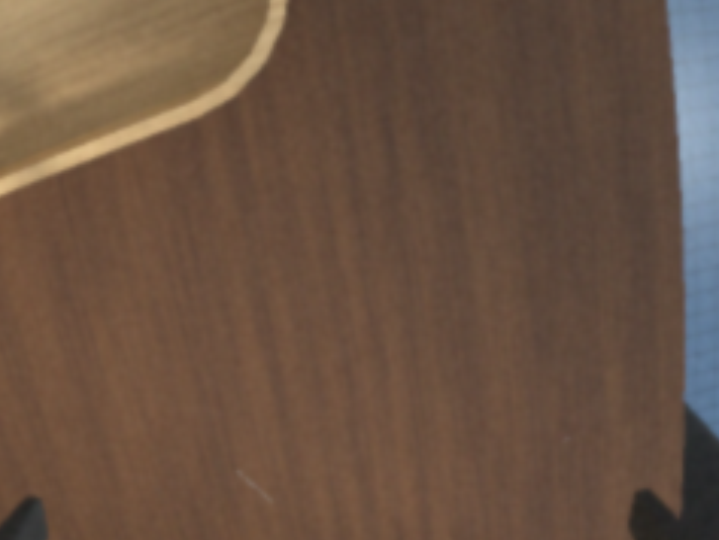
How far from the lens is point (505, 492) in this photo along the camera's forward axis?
341 mm

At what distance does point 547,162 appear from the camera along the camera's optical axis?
0.294 meters

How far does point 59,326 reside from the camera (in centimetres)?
29.6

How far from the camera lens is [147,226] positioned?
287 millimetres

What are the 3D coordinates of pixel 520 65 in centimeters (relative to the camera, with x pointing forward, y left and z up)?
(28.1, -5.7, 7.1)

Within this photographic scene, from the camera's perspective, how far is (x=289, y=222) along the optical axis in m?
0.292

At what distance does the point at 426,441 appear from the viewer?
0.328 metres

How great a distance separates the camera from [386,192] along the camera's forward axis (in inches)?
11.48

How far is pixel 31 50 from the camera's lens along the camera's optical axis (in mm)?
259

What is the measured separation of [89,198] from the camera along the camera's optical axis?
0.282 m
